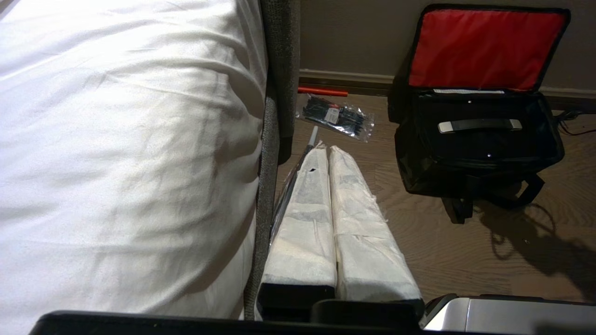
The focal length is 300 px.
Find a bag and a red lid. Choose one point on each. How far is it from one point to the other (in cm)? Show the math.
Bag: at (478, 140), depth ≈ 69.4 cm
Red lid: at (485, 45), depth ≈ 68.2 cm
Difference in the image plane ≈ 21.7 cm
Depth difference = 69.4 - 68.2 = 1.2 cm
Total distance = sqrt(difference in the image plane^2 + depth difference^2) = sqrt(21.7^2 + 1.2^2) = 21.7 cm
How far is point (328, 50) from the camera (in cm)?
80.2
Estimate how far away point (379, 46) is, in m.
0.774
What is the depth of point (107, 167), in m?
0.193
